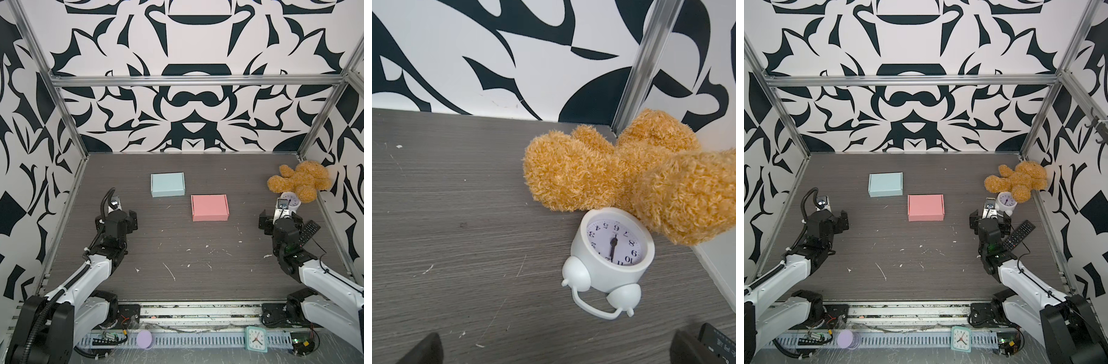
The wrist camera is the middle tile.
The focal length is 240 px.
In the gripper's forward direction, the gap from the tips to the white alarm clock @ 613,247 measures 0.150m.
